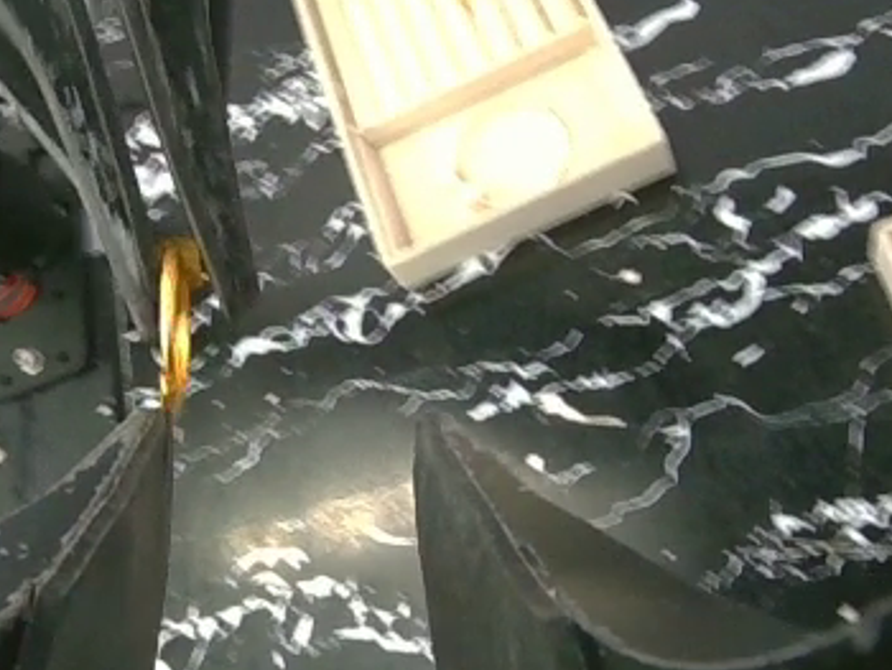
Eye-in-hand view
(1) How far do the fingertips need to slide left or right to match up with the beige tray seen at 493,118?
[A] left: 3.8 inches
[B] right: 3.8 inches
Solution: [B]
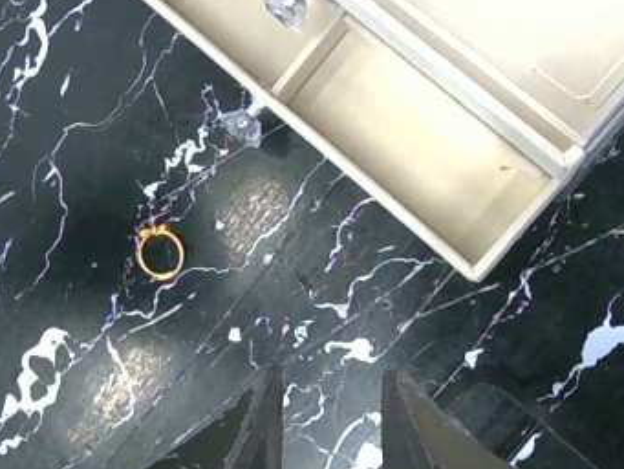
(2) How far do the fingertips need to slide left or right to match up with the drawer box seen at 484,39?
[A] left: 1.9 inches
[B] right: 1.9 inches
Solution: [B]
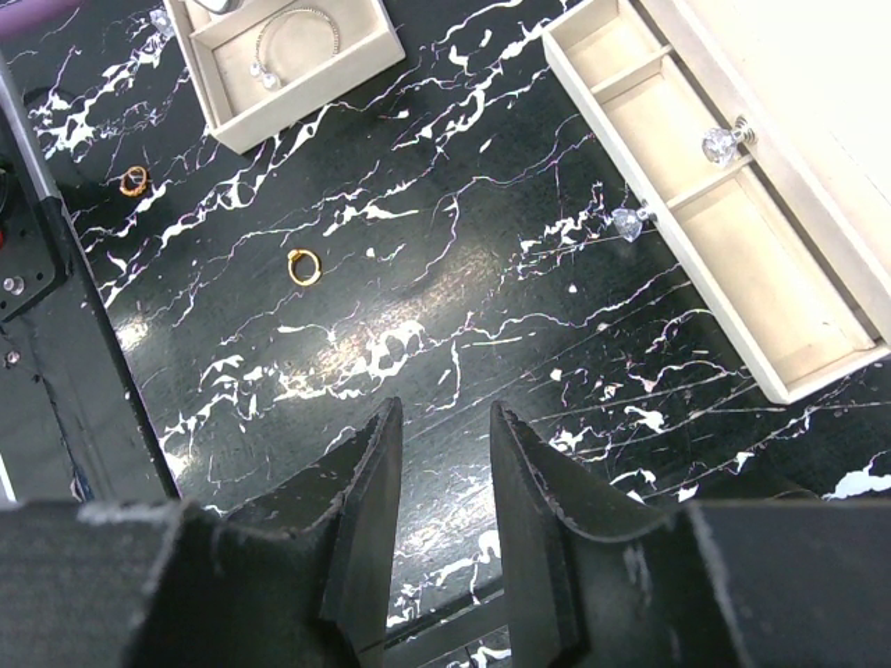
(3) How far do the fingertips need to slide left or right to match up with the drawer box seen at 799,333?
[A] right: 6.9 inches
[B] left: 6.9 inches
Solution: [A]
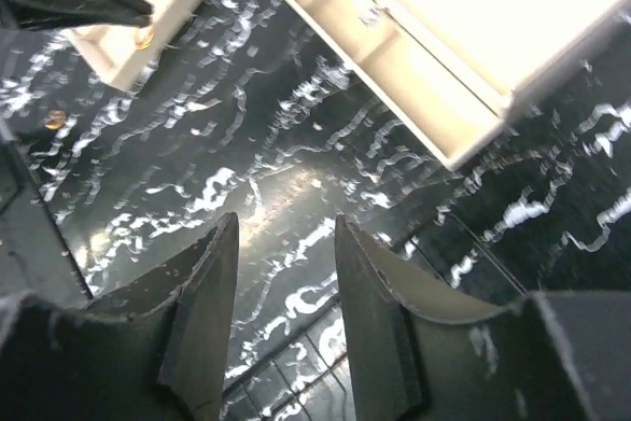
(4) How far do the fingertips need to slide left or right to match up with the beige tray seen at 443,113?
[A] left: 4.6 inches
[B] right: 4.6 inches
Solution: [B]
